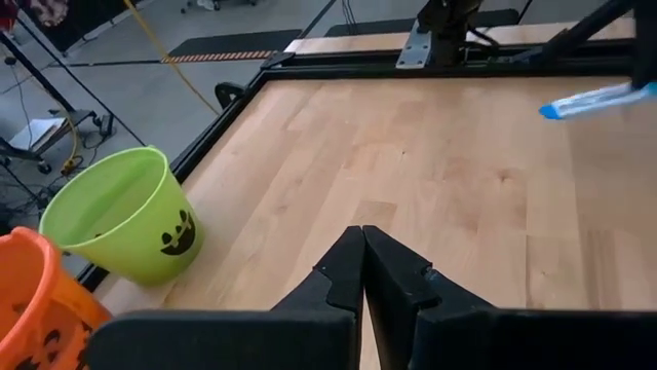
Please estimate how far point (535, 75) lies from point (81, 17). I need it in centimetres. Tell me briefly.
Somewhere around 587.4 cm.
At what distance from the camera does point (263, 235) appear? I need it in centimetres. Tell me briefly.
About 42.7 cm from the camera.
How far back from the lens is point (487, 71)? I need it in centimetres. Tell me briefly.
About 53.6 cm.
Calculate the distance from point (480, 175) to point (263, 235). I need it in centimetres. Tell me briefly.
Around 28.3 cm, point to point.
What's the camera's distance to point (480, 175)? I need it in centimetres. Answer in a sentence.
That's 41.0 cm.
